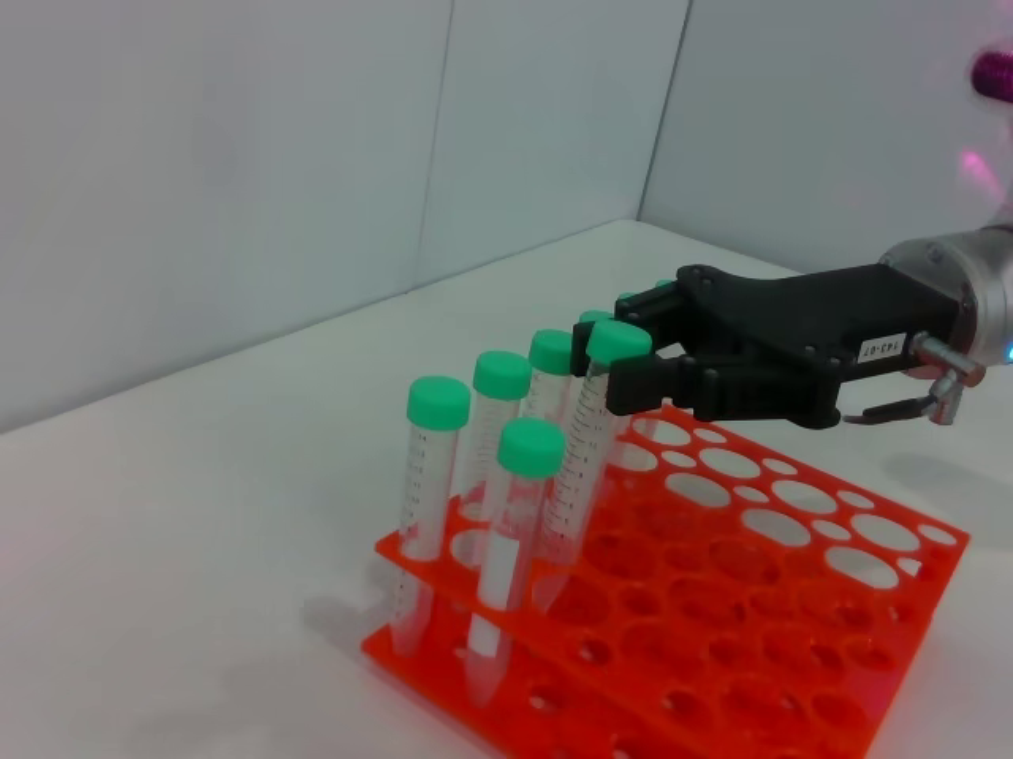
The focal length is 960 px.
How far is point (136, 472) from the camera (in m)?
0.441
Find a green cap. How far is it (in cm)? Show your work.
Pixel: (437, 399)
Edge pixels: (409, 404), (469, 404)
Apparent span = 469 - 409 = 60 px
Physical span ≈ 1.9 cm
Depth = focal length × physical span / apparent span = 960 × 1.9 / 60 = 30.4 cm
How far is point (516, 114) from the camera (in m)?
0.745
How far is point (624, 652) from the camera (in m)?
0.319
